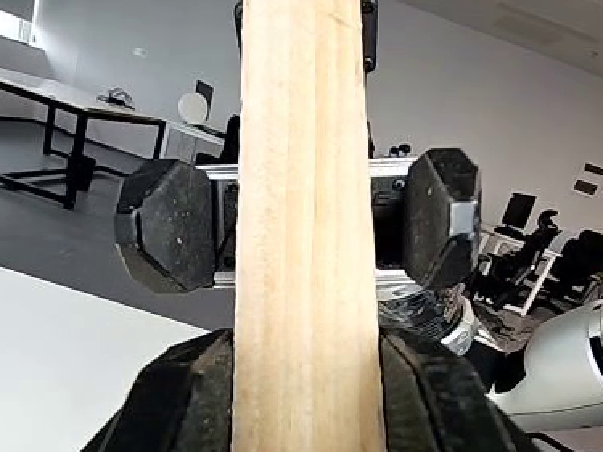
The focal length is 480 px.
Question: what is distance of pixel 547,349 to the camera
[a] 734 mm
[b] 342 mm
Answer: [b] 342 mm

Question: what is distance of pixel 332,185 to the camera
[a] 102 mm
[b] 203 mm
[c] 72 mm
[d] 144 mm
Answer: [a] 102 mm

Question: what is distance of pixel 468,216 to the camera
[a] 112 mm
[b] 191 mm
Answer: [a] 112 mm

